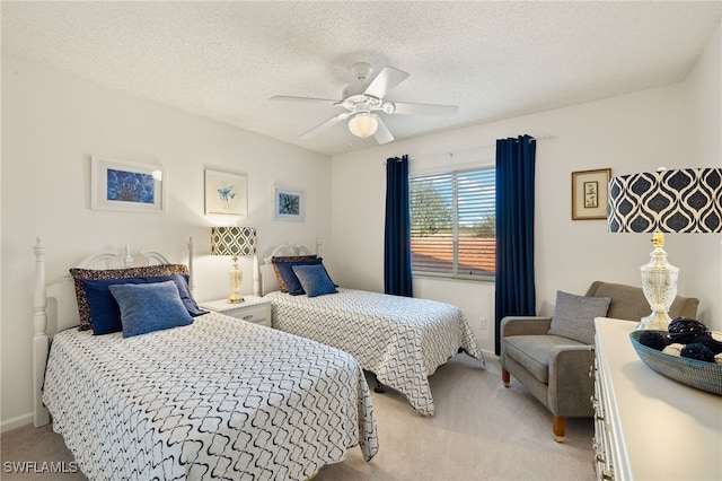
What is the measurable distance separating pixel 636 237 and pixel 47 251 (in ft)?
15.1

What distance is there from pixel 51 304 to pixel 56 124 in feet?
4.31

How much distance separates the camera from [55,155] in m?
2.40

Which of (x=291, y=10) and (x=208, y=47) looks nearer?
(x=291, y=10)

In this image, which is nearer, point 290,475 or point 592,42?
point 290,475

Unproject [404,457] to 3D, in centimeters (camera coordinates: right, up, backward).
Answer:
(26, -131, -198)

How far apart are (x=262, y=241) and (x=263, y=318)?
1006mm

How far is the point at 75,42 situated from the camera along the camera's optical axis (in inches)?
80.4

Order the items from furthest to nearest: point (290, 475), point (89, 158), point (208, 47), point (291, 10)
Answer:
point (89, 158) > point (208, 47) > point (291, 10) > point (290, 475)

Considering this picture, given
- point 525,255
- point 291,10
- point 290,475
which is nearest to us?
point 290,475

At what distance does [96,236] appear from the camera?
260 cm

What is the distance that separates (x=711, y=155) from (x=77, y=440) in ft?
13.3

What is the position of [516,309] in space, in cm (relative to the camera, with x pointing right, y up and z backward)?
(155, -70, -328)

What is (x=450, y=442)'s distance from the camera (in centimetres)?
213

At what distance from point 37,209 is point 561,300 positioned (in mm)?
4136

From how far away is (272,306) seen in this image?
3469 mm

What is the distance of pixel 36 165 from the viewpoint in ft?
7.57

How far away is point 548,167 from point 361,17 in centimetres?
235

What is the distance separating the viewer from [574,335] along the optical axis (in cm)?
263

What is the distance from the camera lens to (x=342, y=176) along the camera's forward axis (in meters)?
4.75

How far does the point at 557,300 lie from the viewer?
2.90m

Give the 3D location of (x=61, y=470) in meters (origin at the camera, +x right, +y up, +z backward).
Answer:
(-1.70, -1.30, -1.86)

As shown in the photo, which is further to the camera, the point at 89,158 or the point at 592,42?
the point at 89,158
